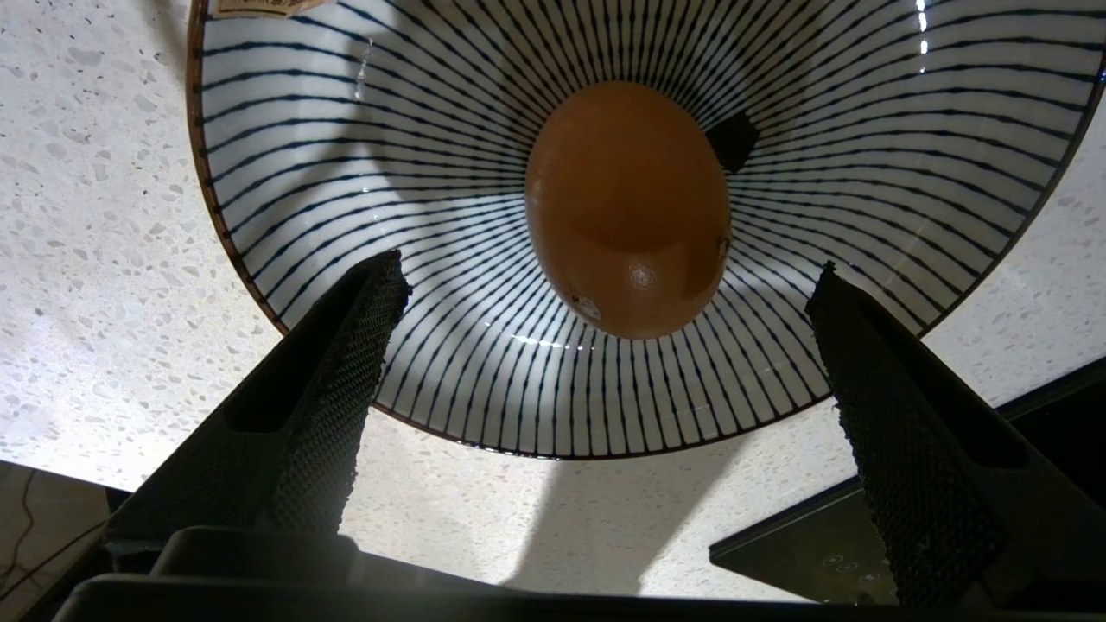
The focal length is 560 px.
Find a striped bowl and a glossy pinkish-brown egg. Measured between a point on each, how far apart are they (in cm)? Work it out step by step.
Striped bowl: at (346, 156), depth ≈ 12.6 cm
Glossy pinkish-brown egg: at (627, 208), depth ≈ 10.3 cm
Gap in the image plane ≈ 6.3 cm
Depth gap = 12.6 - 10.3 = 2.3 cm
Distance = √(gap in the image plane² + depth gap²) = √(6.3² + 2.3²) = 6.7 cm
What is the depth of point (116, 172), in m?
0.131
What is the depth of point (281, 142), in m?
0.115
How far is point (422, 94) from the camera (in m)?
0.123
